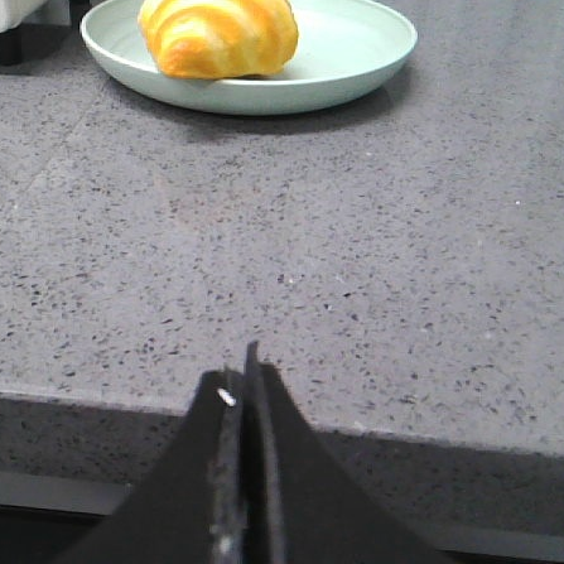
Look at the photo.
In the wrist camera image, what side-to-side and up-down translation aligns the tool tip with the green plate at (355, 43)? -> 3.0 inches to the right, then 2.1 inches up
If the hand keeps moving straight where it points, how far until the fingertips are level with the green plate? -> approximately 12.9 inches
